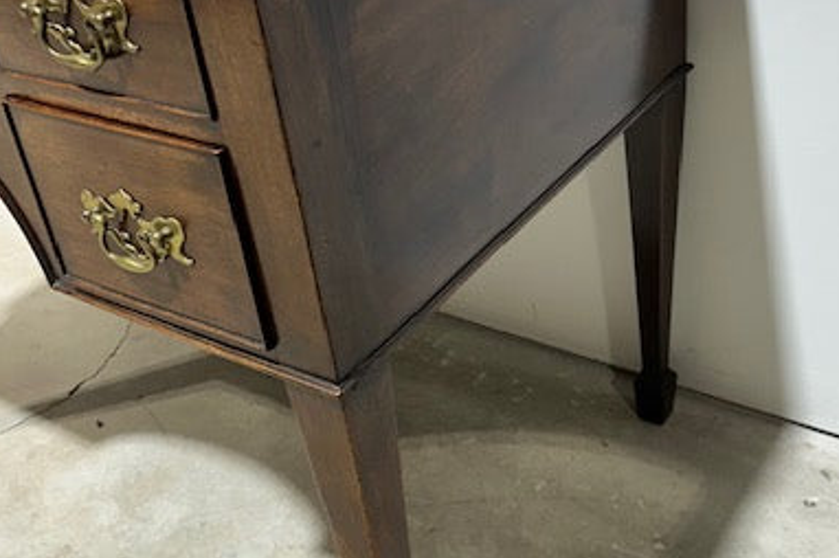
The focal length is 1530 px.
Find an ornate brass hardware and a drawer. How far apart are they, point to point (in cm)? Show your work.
Ornate brass hardware: pixel (75, 23), depth ≈ 111.4 cm
Drawer: pixel (143, 218), depth ≈ 118.2 cm
Offset across the image ≈ 14.6 cm
Depth offset = 118.2 − 111.4 = 6.8 cm
Total distance = √(offset across the image² + depth offset²) = √(14.6² + 6.8²) = 16.1 cm
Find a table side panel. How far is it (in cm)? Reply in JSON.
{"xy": [488, 20], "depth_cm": 121.7}
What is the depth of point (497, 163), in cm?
127.8
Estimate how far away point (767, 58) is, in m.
1.555
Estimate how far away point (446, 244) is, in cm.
123.9
